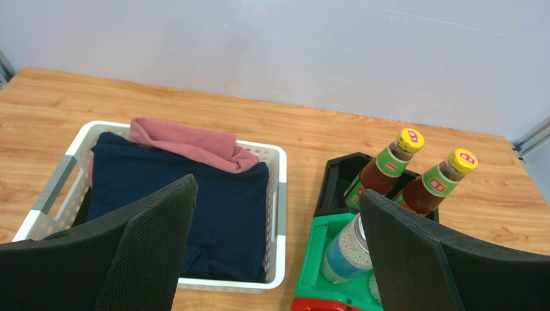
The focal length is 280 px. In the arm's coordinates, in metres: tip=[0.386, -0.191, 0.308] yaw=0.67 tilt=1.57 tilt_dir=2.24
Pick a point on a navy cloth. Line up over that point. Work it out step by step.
Navy cloth: at (134, 170)
Spot straight below the gripper: (236, 310)
Gap right in the picture: about -0.165 m
Gap up in the picture: about 0.150 m
Picture right, in the arm's axes = (cos(yaw), sin(yaw)) = (cos(0.67), sin(0.67)) = (0.784, 0.621)
Picture up, in the arm's axes = (-sin(yaw), cos(yaw)) = (-0.621, 0.784)
Move = gap right * picture right + gap up * picture up = -0.165 * (0.784, 0.621) + 0.150 * (-0.621, 0.784) = (-0.223, 0.015) m
Goal = tip + move = (0.386, -0.191) + (-0.223, 0.015) = (0.163, -0.176) m
Distance to move = sqrt((-0.223)^2 + 0.015^2) = 0.224 m
Lined up already (within 0.02 m)? 0.224 >= 0.02, so no
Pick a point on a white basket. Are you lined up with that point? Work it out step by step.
White basket: at (39, 226)
Spot straight below the gripper: (236, 310)
Gap right in the picture: about -0.239 m
Gap up in the picture: about 0.056 m
Picture right, in the arm's axes = (cos(yaw), sin(yaw)) = (cos(0.67), sin(0.67)) = (0.784, 0.621)
Picture up, in the arm's axes = (-sin(yaw), cos(yaw)) = (-0.621, 0.784)
Move = gap right * picture right + gap up * picture up = -0.239 * (0.784, 0.621) + 0.056 * (-0.621, 0.784) = (-0.222, -0.105) m
Goal = tip + move = (0.386, -0.191) + (-0.222, -0.105) = (0.164, -0.296) m
Distance to move = sqrt((-0.222)^2 + (-0.105)^2) = 0.246 m
Lined up (within 0.02 m)? 0.246 >= 0.02, so no
